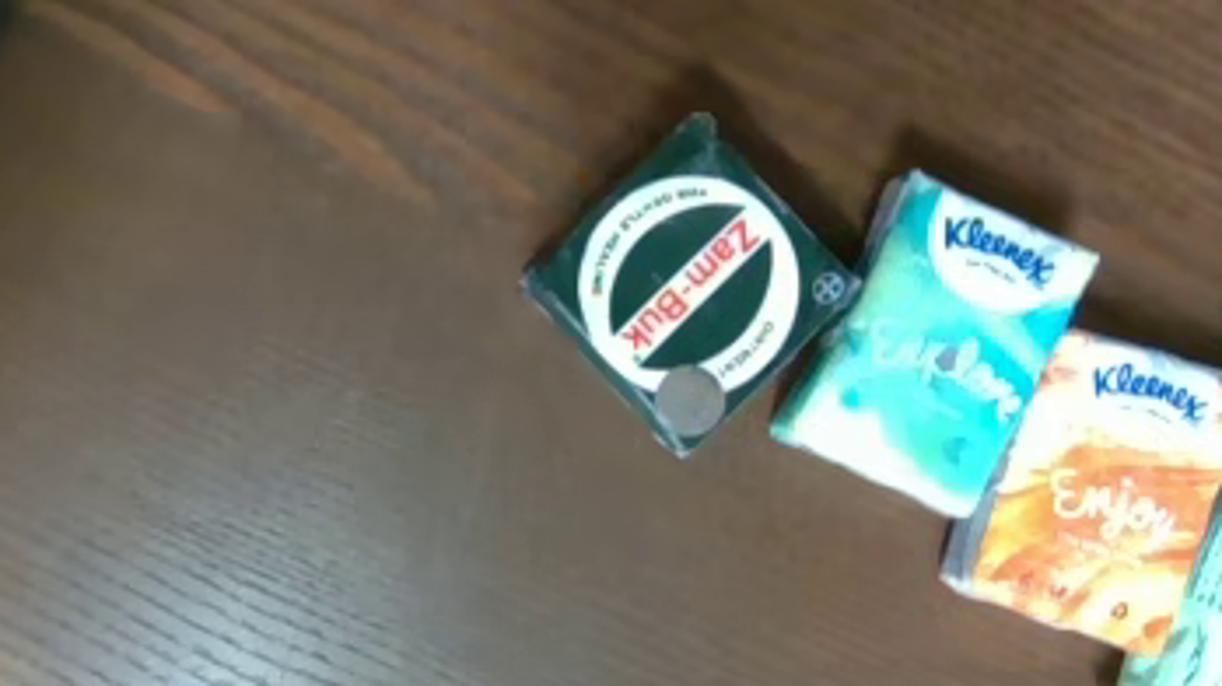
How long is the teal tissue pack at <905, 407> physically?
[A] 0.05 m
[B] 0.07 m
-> [B]
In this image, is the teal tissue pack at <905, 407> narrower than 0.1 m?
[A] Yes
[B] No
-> [A]
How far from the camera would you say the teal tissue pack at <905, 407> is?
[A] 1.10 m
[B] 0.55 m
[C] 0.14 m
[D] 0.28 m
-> [D]
